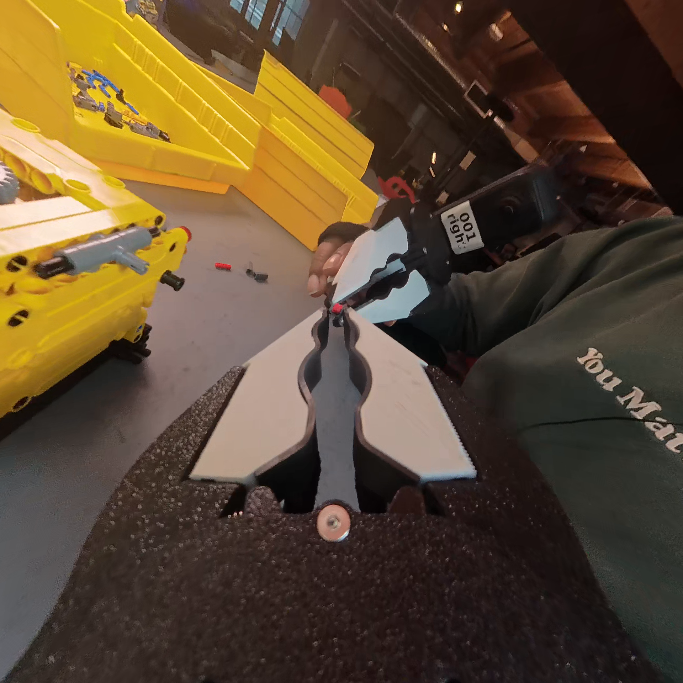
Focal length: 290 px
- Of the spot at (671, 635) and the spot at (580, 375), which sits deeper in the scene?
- It's the spot at (580, 375).
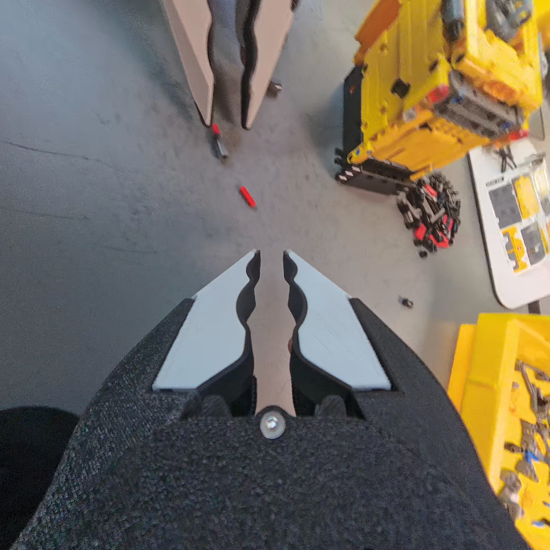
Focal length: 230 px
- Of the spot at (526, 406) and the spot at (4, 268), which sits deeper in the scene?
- It's the spot at (526, 406).
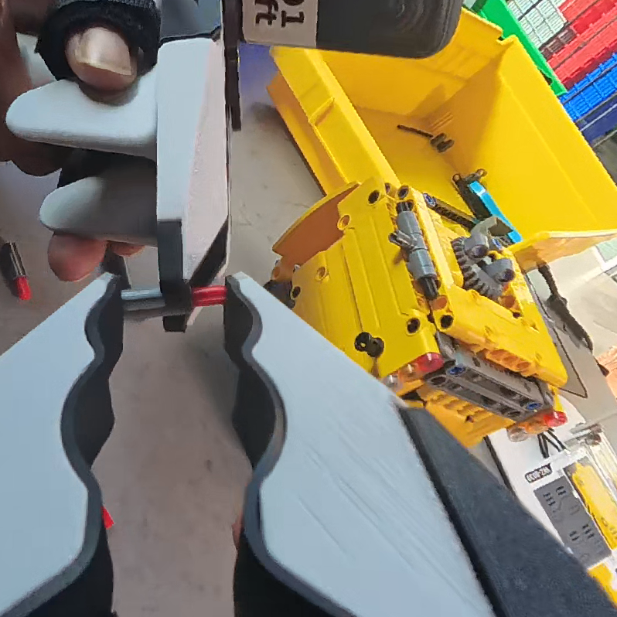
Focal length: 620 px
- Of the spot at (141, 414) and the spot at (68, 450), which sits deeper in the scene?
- It's the spot at (141, 414).
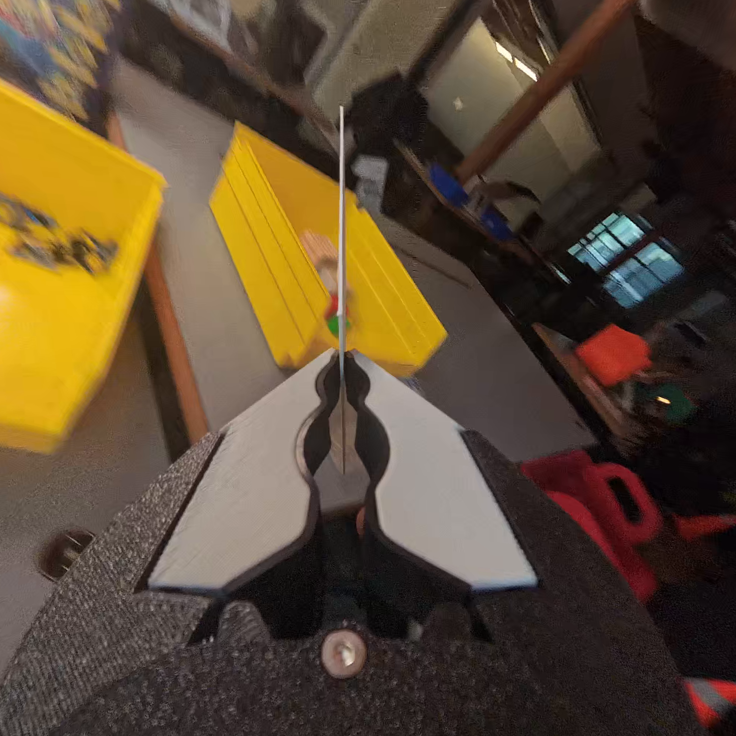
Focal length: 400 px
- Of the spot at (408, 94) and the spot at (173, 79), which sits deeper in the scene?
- It's the spot at (408, 94).
